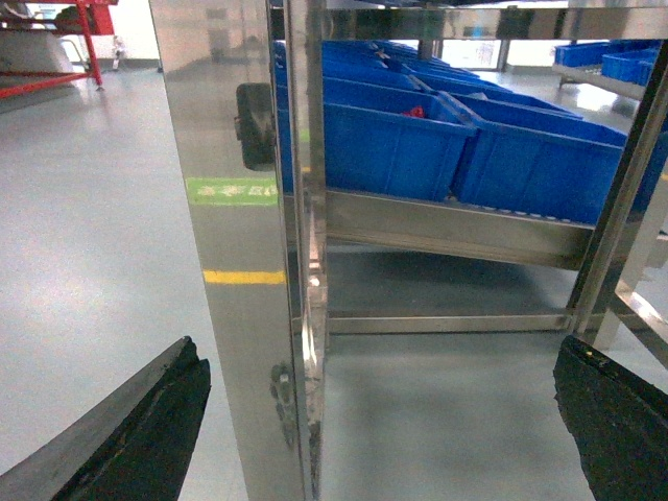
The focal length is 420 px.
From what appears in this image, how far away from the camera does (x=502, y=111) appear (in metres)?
1.100

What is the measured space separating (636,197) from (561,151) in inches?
6.63

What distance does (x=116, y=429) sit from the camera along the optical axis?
0.070m

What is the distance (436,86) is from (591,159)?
0.754 metres

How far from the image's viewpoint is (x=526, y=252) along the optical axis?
879 mm

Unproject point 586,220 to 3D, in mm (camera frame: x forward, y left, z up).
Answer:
(920, -540, 84)

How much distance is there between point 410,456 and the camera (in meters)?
0.695

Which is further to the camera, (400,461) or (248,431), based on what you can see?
(400,461)

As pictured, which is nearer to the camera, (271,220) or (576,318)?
(271,220)

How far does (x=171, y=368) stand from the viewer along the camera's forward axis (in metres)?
0.085

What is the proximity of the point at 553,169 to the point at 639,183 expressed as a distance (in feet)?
0.542

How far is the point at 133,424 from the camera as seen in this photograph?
72 mm

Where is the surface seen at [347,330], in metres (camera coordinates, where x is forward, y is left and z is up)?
(0.912, -0.009, -0.156)

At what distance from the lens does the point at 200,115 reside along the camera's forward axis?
0.150 m

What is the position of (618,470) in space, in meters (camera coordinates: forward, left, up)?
(0.080, -0.054, -0.041)

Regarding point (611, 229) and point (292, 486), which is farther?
point (611, 229)

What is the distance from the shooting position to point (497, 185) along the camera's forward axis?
33.99 inches

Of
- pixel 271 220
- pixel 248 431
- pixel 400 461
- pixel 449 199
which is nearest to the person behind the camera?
pixel 271 220

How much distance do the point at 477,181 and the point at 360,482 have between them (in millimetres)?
606

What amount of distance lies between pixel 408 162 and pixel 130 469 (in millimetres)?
805

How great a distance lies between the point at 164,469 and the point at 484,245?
0.857m

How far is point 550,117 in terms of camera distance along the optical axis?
1108mm

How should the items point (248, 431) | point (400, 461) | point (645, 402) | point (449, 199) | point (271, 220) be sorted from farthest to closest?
point (449, 199)
point (400, 461)
point (248, 431)
point (271, 220)
point (645, 402)
